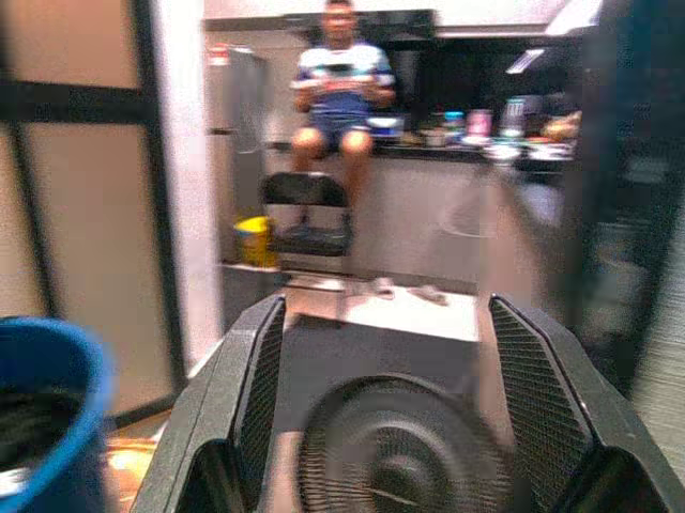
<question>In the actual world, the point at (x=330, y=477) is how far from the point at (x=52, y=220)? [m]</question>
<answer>About 0.858 metres</answer>
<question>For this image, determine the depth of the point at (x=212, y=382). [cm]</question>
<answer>About 7.6 centimetres</answer>
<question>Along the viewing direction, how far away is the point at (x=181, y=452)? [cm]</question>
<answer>About 6.7 centimetres</answer>
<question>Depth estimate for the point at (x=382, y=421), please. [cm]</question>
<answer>About 64.6 centimetres</answer>
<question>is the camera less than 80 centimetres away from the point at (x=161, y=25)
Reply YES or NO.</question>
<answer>NO</answer>
